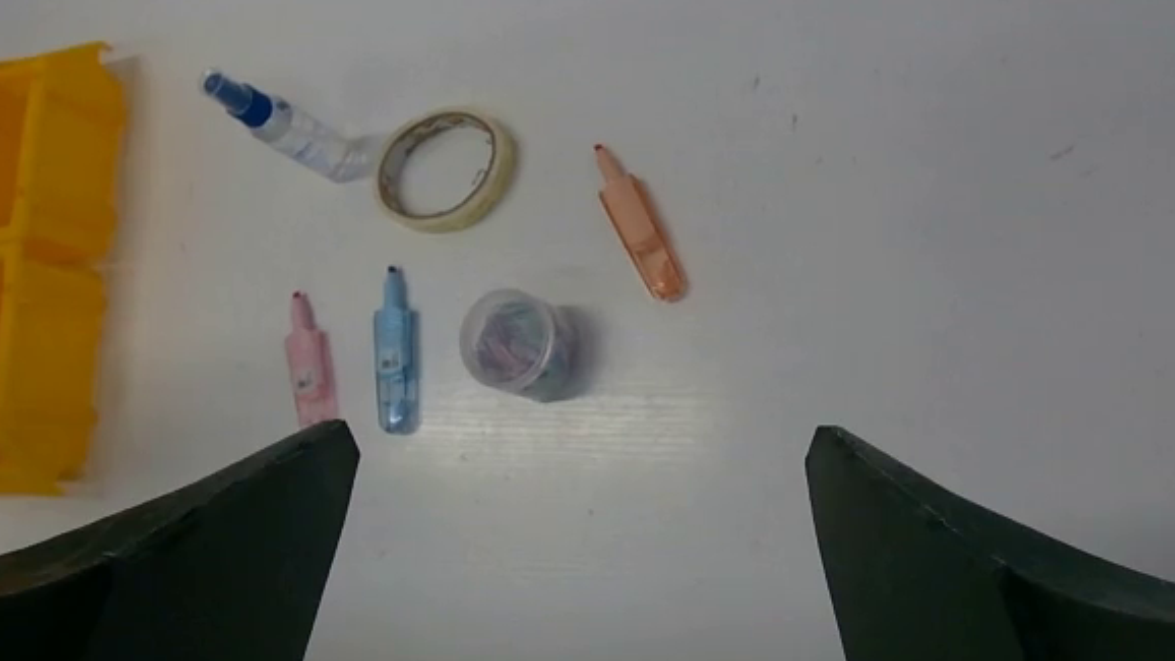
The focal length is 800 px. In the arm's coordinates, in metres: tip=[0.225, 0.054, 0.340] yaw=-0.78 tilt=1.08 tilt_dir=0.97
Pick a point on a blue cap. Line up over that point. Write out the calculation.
Blue cap: at (244, 100)
Where the gripper would land: (776, 472)
Gap right in the image ≈ -0.293 m
Gap up in the image ≈ 0.218 m
Image right, in the arm's axes = (cos(yaw), sin(yaw)) = (cos(-0.78), sin(-0.78)) = (0.711, -0.703)
Image up, in the arm's axes = (-sin(yaw), cos(yaw)) = (0.703, 0.711)
Move = gap right * image right + gap up * image up = -0.293 * (0.711, -0.703) + 0.218 * (0.703, 0.711) = (-0.055, 0.361) m
Goal = tip + move = (0.225, 0.054) + (-0.055, 0.361) = (0.170, 0.415) m
Distance to move = sqrt((-0.055)^2 + 0.361^2) = 0.365 m
Lined up already (within 0.02 m)? 0.365 >= 0.02, so no
